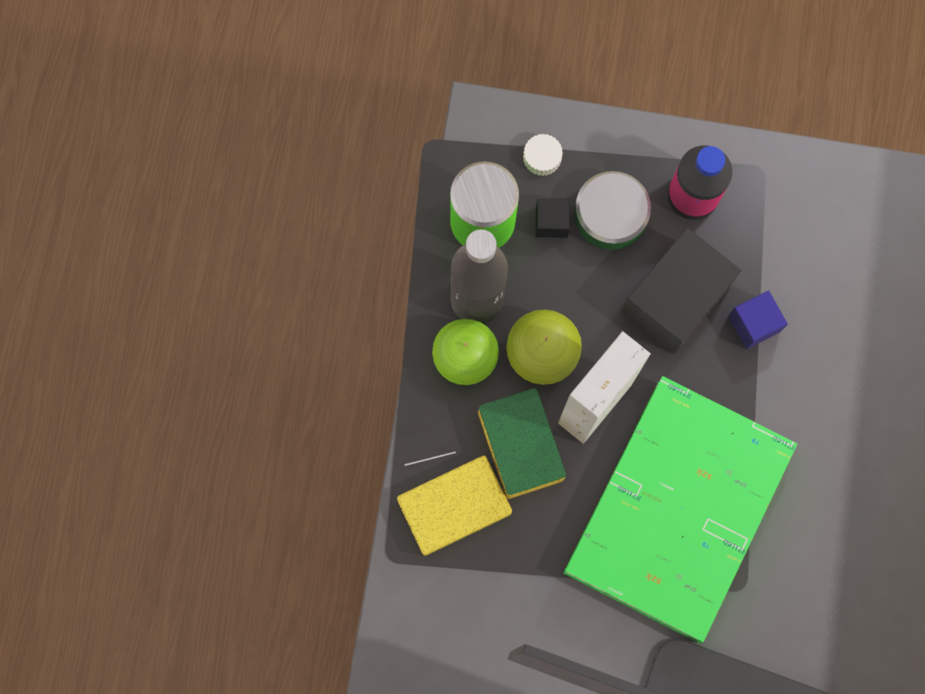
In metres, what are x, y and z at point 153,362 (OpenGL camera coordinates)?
(-0.522, -0.027, -2.684)

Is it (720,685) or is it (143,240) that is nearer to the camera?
(720,685)

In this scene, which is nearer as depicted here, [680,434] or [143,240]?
[680,434]

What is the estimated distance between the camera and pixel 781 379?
5.892 feet

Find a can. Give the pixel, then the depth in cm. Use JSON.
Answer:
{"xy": [612, 210], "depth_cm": 179.7}

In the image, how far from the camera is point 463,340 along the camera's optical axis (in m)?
1.732

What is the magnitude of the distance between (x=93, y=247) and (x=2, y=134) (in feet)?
0.864

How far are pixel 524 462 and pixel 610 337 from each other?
182 mm

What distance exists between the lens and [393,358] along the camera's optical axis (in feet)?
8.822

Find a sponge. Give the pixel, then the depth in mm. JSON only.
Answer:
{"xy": [521, 443], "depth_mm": 1738}

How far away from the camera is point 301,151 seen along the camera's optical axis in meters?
2.763

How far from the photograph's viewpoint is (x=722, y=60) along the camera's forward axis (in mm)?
2805

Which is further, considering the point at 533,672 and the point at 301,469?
the point at 301,469

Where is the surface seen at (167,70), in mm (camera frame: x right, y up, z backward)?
(-517, 485, -2792)

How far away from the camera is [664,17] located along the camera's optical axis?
9.254 feet

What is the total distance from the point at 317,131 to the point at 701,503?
128.2cm

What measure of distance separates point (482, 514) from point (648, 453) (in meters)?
0.193

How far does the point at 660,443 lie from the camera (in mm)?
1743

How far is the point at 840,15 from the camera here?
282.4 centimetres
